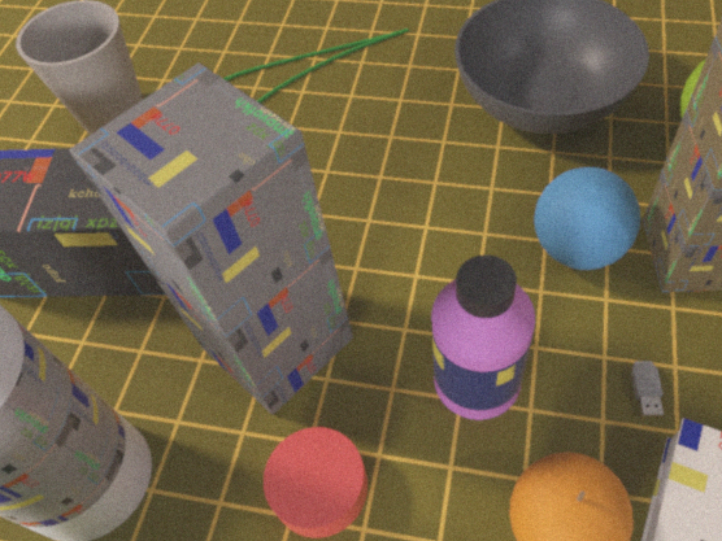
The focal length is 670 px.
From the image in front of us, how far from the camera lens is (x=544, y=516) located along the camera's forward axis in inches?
12.93

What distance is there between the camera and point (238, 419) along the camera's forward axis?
433 mm

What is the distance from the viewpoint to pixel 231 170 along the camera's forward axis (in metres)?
0.286

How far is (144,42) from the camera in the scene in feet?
2.158

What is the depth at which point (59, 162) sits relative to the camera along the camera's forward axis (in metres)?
0.464

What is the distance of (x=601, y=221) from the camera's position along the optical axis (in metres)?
0.414

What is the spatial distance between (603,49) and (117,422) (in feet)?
1.524

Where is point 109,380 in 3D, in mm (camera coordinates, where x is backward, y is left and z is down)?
(-459, 167, 74)

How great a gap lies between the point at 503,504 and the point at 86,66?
42.8cm

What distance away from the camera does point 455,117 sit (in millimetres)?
561

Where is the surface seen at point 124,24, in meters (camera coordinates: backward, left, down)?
(-0.677, 0.231, -0.242)

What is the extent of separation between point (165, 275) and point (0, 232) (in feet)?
0.504

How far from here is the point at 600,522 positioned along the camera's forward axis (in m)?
0.322

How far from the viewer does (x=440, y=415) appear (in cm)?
41.9

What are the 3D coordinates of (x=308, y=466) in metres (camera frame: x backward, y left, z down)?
(-0.386, 0.030, 0.112)
